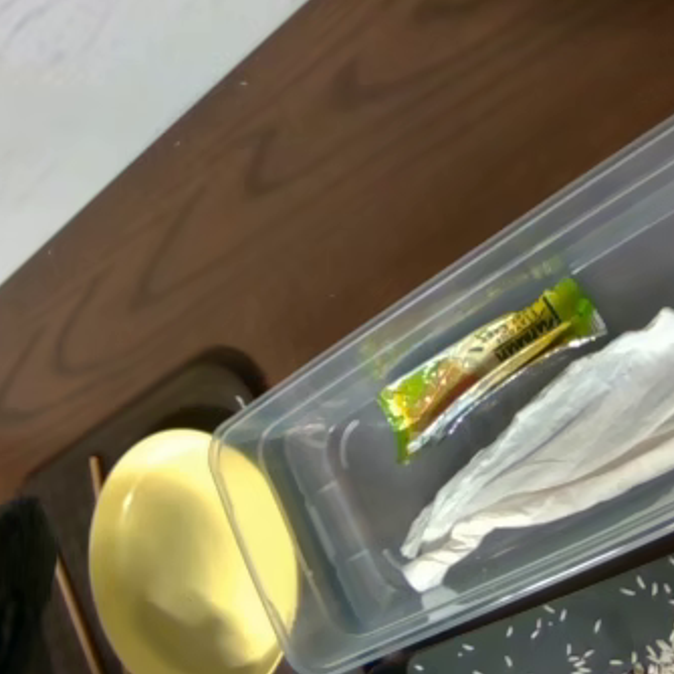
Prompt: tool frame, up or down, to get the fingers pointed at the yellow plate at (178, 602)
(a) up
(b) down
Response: (b) down

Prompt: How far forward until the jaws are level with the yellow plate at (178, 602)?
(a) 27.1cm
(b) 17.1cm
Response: (a) 27.1cm

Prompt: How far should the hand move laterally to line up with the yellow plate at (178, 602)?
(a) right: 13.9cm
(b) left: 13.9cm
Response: (b) left: 13.9cm

